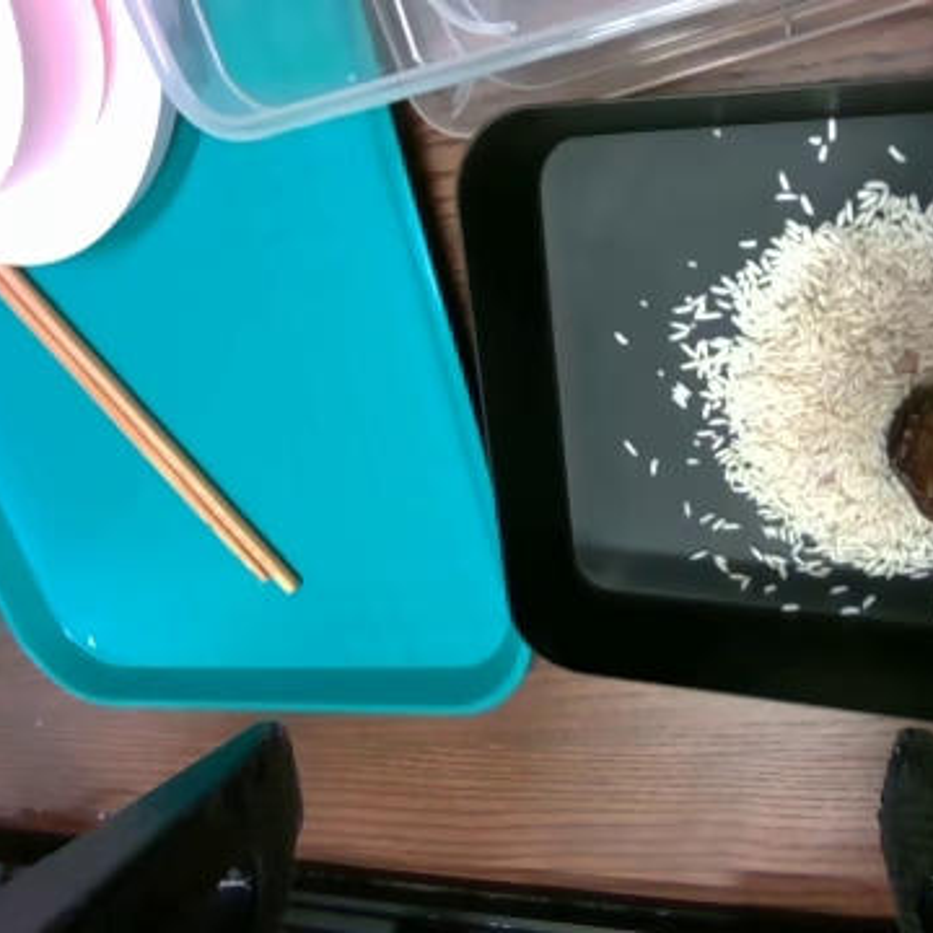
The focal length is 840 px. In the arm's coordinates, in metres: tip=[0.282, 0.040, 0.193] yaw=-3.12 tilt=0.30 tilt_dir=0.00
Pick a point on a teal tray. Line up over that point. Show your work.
Teal tray: pixel (250, 299)
Where the gripper would land: (774, 327)
Offset right in the picture ≈ -0.203 m
Offset up in the picture ≈ -0.006 m, ignoring height (the point only appears above the landing spot because of the viewpoint)
Picture right, in the arm's axes = (cos(yaw), sin(yaw)) = (cos(-3.12), sin(-3.12)) = (-1.000, -0.022)
Picture up, in the arm's axes = (-sin(yaw), cos(yaw)) = (0.022, -1.000)
Move = offset right * picture right + offset up * picture up = -0.203 * (-1.000, -0.022) + (-0.006) * (0.022, -1.000) = (0.203, 0.010) m
New position = tip + move = (0.282, 0.040) + (0.203, 0.010) = (0.485, 0.050) m
Distance to move = sqrt(0.203^2 + 0.010^2) = 0.203 m
Already lined up (within 0.02 m)? 0.203 >= 0.02, so no
